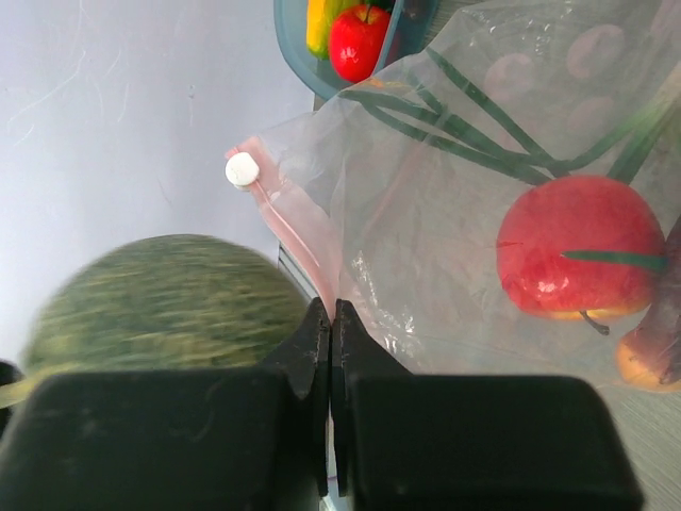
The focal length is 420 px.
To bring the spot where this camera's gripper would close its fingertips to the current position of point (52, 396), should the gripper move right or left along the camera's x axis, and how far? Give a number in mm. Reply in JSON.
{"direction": "left", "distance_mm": 21}

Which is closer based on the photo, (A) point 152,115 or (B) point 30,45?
(B) point 30,45

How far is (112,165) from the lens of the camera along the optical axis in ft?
2.030

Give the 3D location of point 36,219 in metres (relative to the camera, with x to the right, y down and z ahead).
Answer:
(-0.449, -0.052, 0.606)

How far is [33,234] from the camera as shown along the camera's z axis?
615 millimetres

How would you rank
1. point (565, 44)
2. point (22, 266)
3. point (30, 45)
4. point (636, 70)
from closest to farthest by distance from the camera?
point (636, 70)
point (565, 44)
point (30, 45)
point (22, 266)

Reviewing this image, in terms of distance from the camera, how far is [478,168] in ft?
1.174

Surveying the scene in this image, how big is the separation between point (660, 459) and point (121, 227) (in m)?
0.732

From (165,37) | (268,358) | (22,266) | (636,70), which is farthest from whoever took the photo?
(22,266)

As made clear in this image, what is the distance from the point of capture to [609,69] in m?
0.294

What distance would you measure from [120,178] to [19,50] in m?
0.195

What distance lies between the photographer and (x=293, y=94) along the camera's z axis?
703 millimetres

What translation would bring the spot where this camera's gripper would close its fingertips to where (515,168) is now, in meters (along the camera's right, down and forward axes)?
(0.146, -0.089, 0.193)

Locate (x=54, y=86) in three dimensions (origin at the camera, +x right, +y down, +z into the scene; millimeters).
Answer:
(-370, -217, 531)

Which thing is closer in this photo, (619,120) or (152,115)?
(619,120)

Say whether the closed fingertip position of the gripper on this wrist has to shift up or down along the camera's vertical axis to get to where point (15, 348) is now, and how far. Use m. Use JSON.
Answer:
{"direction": "down", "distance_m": 0.141}

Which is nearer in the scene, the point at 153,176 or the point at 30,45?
the point at 30,45

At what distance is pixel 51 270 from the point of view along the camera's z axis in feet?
2.155

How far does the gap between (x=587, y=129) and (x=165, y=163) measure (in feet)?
1.915

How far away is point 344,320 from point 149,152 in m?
0.625

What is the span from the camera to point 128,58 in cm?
55.4

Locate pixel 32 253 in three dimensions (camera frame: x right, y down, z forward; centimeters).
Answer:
(-47.3, -0.2, 63.0)

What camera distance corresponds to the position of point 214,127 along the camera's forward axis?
0.667m

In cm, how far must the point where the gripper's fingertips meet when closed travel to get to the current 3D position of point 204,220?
65.4

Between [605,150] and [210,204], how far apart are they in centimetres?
61.1

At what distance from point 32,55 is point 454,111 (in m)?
0.511

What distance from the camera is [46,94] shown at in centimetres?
53.1
